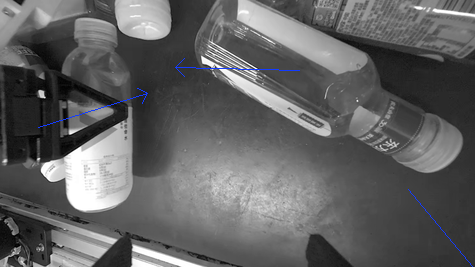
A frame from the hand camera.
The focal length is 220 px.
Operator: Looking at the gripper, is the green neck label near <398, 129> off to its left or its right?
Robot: Going by the photo, right.
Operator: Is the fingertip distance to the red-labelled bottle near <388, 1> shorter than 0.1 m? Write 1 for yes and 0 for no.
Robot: 0
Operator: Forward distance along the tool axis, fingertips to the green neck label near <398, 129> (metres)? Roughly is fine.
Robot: Looks like 0.07 m.
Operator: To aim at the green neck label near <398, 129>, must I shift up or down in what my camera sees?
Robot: Up from the camera's view.
